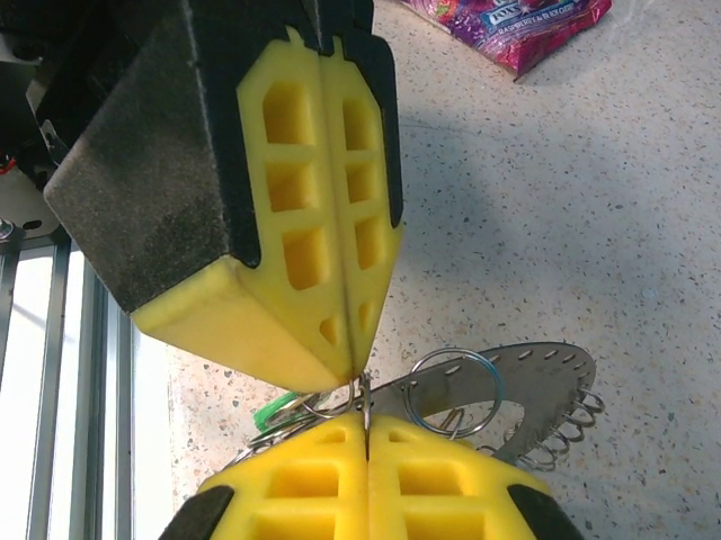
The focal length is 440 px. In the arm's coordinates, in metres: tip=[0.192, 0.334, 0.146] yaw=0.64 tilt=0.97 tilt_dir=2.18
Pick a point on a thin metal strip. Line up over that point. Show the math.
Thin metal strip: pixel (41, 488)
Spot straight below the gripper: (355, 485)
Gap right in the picture: about -0.150 m
Gap up in the picture: about -0.002 m
Picture right, in the arm's axes = (cos(yaw), sin(yaw)) = (cos(0.64), sin(0.64)) = (0.802, 0.597)
Picture up, in the arm's axes = (-sin(yaw), cos(yaw)) = (-0.597, 0.802)
Move = gap right * picture right + gap up * picture up = -0.150 * (0.802, 0.597) + (-0.002) * (-0.597, 0.802) = (-0.119, -0.091) m
Target = tip + move = (0.192, 0.334) + (-0.119, -0.091) = (0.073, 0.243) m
Distance to move = sqrt((-0.119)^2 + (-0.091)^2) = 0.150 m
Already lined up (within 0.02 m)? 0.150 >= 0.02, so no
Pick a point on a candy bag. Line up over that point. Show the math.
Candy bag: pixel (509, 36)
Spot straight below the gripper: (355, 485)
Gap right in the picture: about 0.117 m
Gap up in the picture: about 0.312 m
Picture right, in the arm's axes = (cos(yaw), sin(yaw)) = (cos(0.64), sin(0.64)) = (0.802, 0.597)
Picture up, in the arm's axes = (-sin(yaw), cos(yaw)) = (-0.597, 0.802)
Move = gap right * picture right + gap up * picture up = 0.117 * (0.802, 0.597) + 0.312 * (-0.597, 0.802) = (-0.092, 0.320) m
Target = tip + move = (0.192, 0.334) + (-0.092, 0.320) = (0.100, 0.654) m
Distance to move = sqrt((-0.092)^2 + 0.320^2) = 0.333 m
Already lined up (within 0.02 m)? 0.333 >= 0.02, so no
